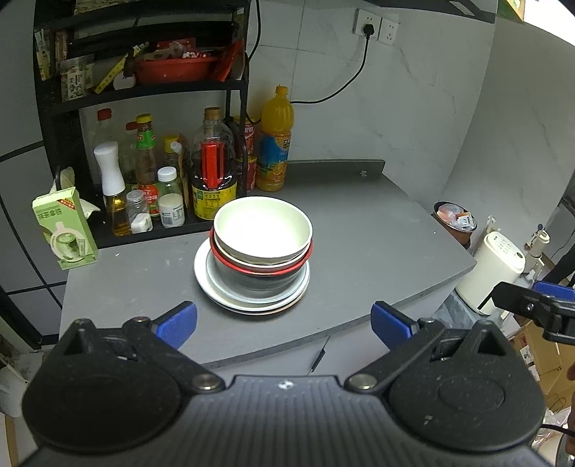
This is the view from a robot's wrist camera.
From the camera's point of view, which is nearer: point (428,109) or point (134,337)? point (134,337)
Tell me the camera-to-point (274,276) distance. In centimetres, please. 37.4
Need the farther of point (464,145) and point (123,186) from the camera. point (464,145)
